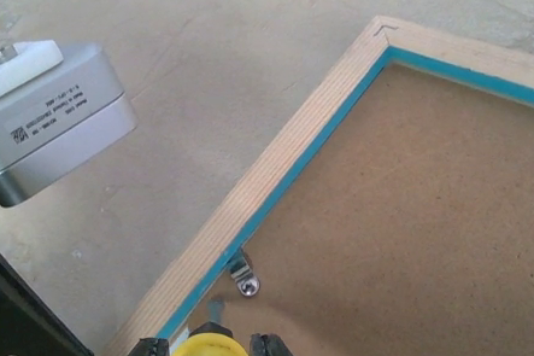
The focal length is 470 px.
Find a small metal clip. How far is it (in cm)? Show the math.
Pixel: (239, 268)
Opposite edges: (233, 256), (255, 295)
Size in pixels = sqrt((255 - 233)^2 + (295 - 256)^2) = 45 px
Actual size ≈ 1.7 cm
Depth = focal length * actual size / size in pixels = 470 * 1.7 / 45 = 17.8 cm
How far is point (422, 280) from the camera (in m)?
0.155
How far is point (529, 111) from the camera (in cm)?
16.9
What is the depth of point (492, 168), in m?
0.164
